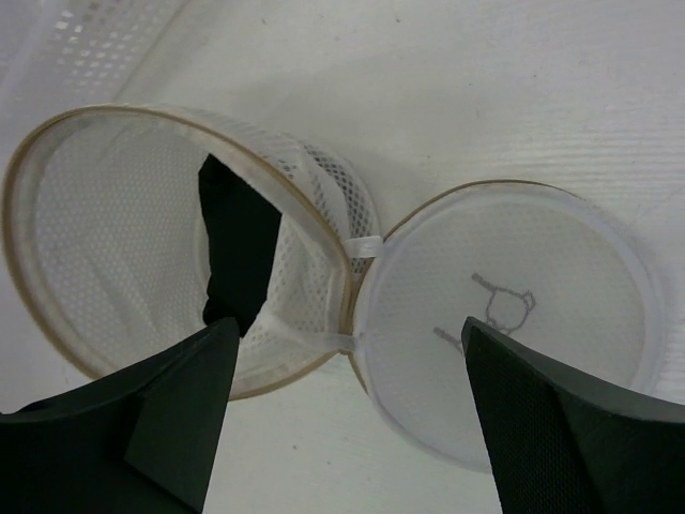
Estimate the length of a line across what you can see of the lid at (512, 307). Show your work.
Real span ≈ 15.6 cm
Endpoints: (364, 380), (632, 250)
Apparent span = √((632 - 364)² + (380 - 250)²) = 298 px
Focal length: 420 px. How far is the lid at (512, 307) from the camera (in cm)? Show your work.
Distance = focal length × real span / apparent span = 420 × 15.6 / 298 = 22.0 cm
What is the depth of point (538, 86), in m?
0.228
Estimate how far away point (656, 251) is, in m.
0.211
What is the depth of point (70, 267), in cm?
22.2
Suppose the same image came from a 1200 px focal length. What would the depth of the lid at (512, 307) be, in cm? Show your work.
Distance = focal length × real span / apparent span = 1200 × 15.6 / 298 = 62.8 cm
